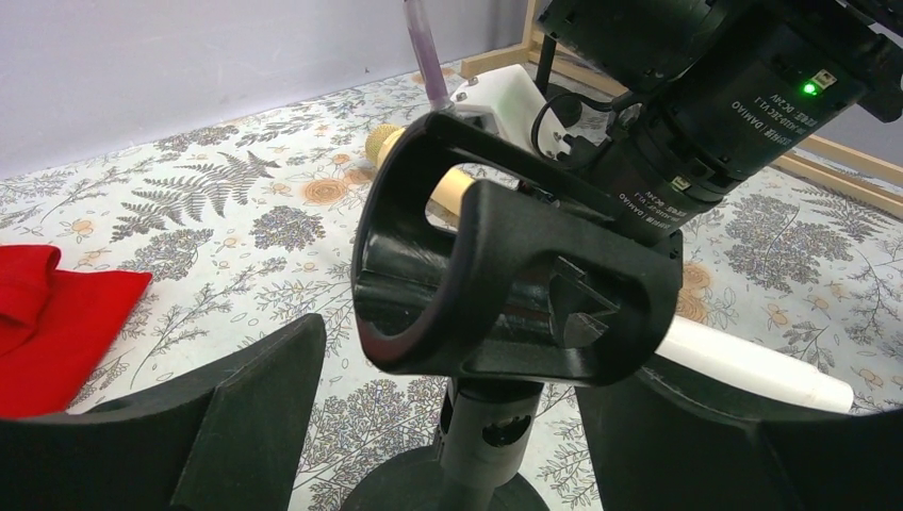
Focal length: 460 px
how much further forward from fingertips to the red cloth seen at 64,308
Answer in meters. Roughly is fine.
0.08 meters
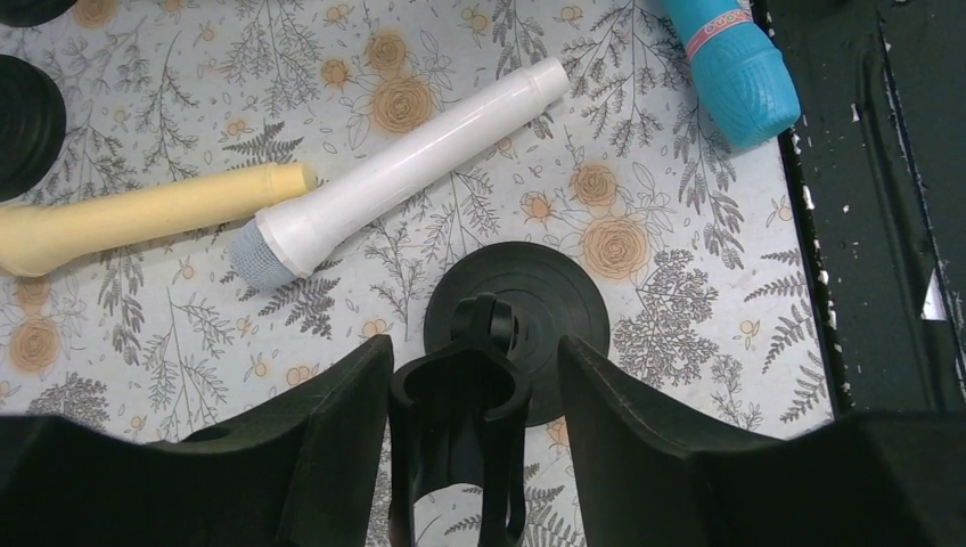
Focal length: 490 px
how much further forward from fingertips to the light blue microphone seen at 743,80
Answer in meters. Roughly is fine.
0.17 meters
